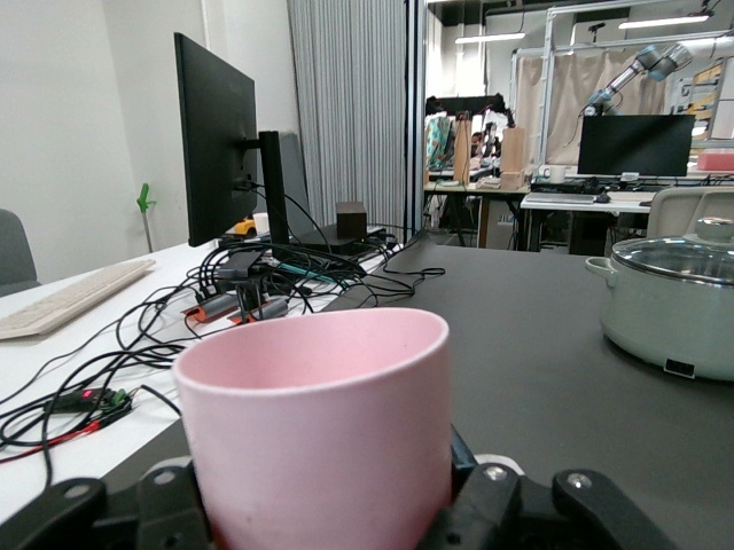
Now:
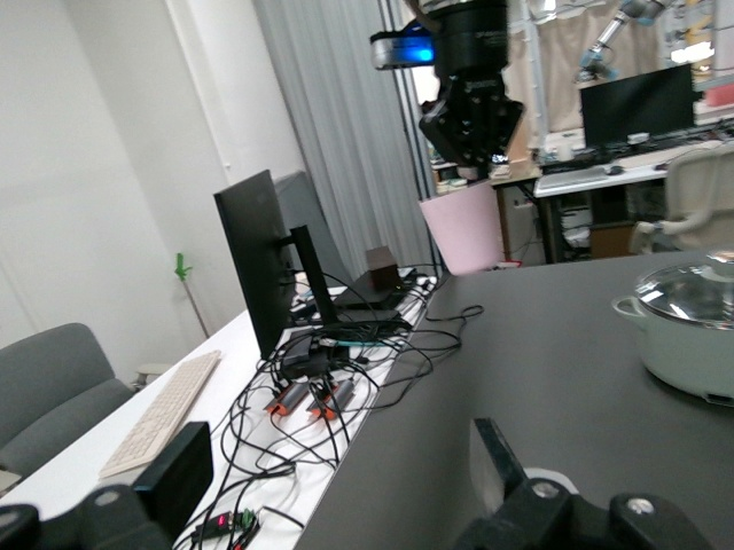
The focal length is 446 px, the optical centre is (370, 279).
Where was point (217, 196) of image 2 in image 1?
[178, 36]
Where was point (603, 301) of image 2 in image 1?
[571, 284]
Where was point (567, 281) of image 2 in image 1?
[536, 264]
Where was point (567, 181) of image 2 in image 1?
[554, 199]
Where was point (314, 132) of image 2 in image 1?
[315, 96]
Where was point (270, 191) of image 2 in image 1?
[247, 89]
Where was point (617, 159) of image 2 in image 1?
[605, 192]
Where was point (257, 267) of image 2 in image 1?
[209, 145]
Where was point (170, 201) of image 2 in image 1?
[149, 126]
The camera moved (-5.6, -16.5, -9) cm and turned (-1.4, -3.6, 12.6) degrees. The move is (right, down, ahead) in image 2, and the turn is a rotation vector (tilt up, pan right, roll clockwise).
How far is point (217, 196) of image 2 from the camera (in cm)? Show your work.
In image 1: (178, 36)
Lens distortion: small
Without the rotation = (178, 36) rotated by (1.4, 3.6, -12.6) degrees = (160, 73)
Parallax in y = 73 - 196 = -123 px
Pixels from centre = 73 - 279 = -206 px
Depth = (focal length * move down - pixels from centre * move ahead) / parallax = (446 * (-16.5) - (-206) * (-9)) / (-123) = (-7359 - 1854) / (-123) = -9213 / (-123) = 74.9 cm
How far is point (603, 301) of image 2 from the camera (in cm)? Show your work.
In image 1: (571, 284)
Lens distortion: small
Without the rotation = (571, 284) rotated by (1.4, 3.6, -12.6) degrees = (601, 225)
Parallax in y = 225 - 301 = -76 px
Pixels from centre = 225 - 279 = -54 px
Depth = (focal length * move down - pixels from centre * move ahead) / parallax = (446 * (-16.5) - (-54) * (-9)) / (-76) = (-7359 - 486) / (-76) = -7845 / (-76) = 103.2 cm
